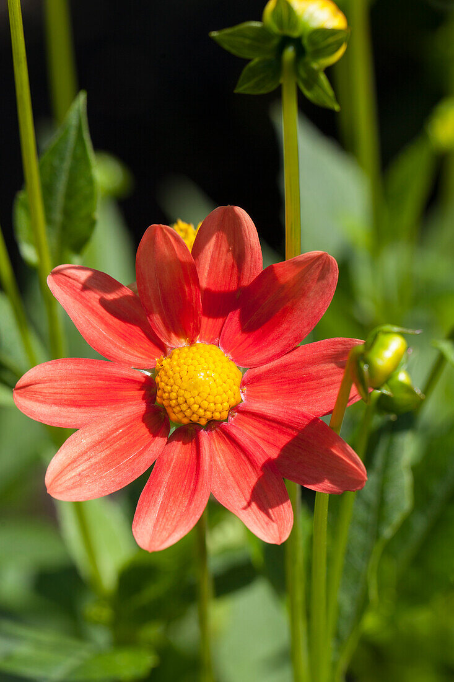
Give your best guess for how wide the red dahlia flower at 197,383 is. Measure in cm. 7.3 cm or so.
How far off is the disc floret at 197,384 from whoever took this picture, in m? The disc floret at 197,384 sits about 0.239 m away.
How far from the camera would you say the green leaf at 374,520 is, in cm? Roughly 28.7 cm from the viewpoint.
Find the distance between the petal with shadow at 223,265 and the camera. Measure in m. Its depth is about 0.246 m.
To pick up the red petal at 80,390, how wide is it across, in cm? That'd be about 1.5 cm.
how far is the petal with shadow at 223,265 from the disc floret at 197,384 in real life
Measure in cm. It comes to 2.8 cm.
